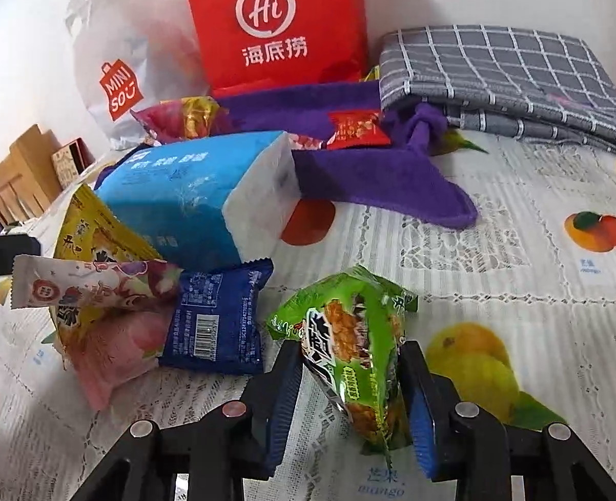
* **the green snack bag depth from viewpoint (millimetres):** 86
* **pixel of the stiff red paper bag:** column 272, row 6
* **the spot at pixel column 277, row 193 camera distance (millimetres):** 200
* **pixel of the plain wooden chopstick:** No plain wooden chopstick in this image
